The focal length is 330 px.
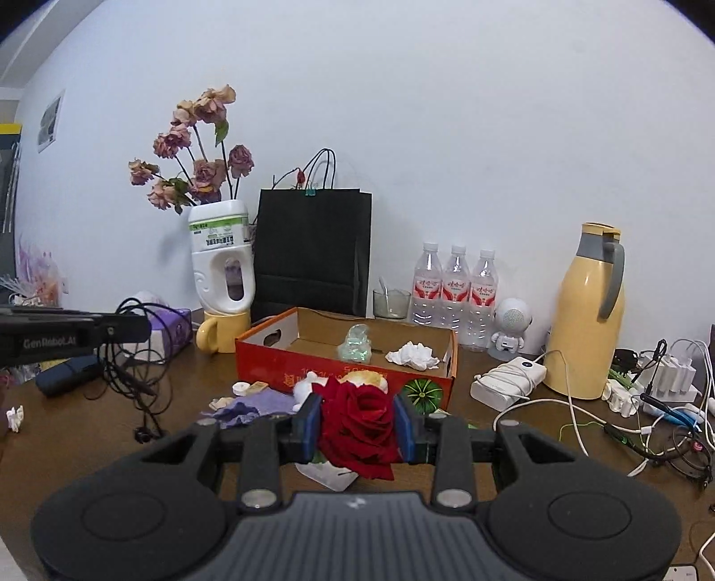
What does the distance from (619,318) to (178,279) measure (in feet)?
3.823

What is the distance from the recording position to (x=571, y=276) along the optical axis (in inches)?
19.68

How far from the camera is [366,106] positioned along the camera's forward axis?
66.9 cm

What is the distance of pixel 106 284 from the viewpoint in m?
1.106

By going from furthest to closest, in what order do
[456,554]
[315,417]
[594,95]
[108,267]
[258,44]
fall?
[108,267]
[258,44]
[594,95]
[315,417]
[456,554]

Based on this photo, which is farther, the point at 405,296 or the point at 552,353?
the point at 405,296

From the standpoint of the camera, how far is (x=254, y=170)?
0.791 meters

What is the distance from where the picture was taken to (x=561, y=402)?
47.5 centimetres

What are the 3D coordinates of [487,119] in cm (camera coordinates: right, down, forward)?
(28.7, -45.3, 60.2)

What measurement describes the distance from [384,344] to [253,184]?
54.7 centimetres

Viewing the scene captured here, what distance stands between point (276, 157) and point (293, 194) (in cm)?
18.1

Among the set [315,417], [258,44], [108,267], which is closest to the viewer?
[315,417]

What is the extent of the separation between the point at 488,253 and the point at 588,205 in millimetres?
281

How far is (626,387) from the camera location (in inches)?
18.74

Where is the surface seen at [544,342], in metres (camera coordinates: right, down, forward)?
(0.442, 0.047, 0.702)

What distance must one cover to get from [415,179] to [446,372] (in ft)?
1.426

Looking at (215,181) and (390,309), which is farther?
(390,309)

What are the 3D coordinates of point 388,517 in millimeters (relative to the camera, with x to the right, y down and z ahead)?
(5, 34, 51)

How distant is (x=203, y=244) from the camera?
54.6 centimetres

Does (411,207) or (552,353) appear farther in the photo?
(411,207)

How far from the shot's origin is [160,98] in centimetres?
80.5

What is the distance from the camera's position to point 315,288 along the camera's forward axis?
2.317 ft

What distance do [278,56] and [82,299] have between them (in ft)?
4.601
